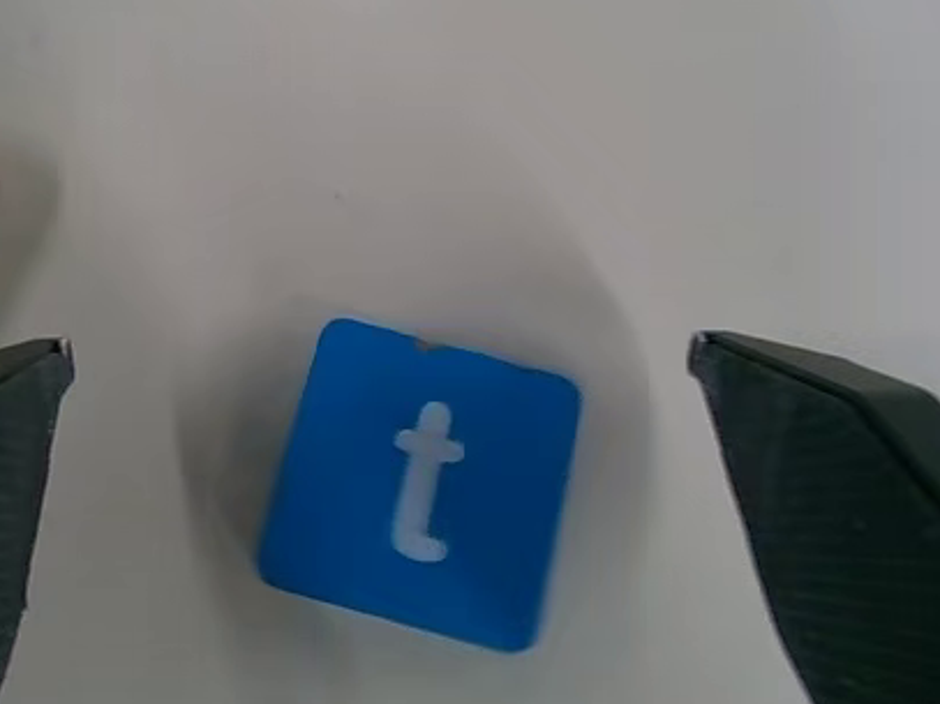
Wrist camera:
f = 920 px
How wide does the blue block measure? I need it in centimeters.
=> Close to 3.5 centimeters.
